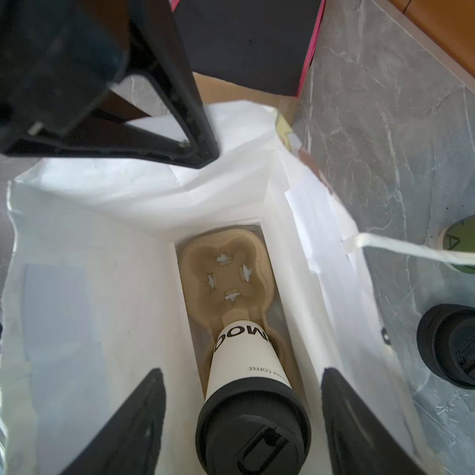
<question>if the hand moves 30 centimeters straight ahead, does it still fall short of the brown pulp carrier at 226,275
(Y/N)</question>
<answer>N.</answer>
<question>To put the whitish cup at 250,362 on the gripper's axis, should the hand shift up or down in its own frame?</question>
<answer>Down.</answer>
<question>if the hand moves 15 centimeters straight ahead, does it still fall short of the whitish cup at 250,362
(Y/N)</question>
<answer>N.</answer>
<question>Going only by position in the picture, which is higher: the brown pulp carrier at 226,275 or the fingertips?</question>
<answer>The brown pulp carrier at 226,275.</answer>
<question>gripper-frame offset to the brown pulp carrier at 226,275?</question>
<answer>Left 0.025 meters, down 0.113 meters, forward 0.223 meters.</answer>
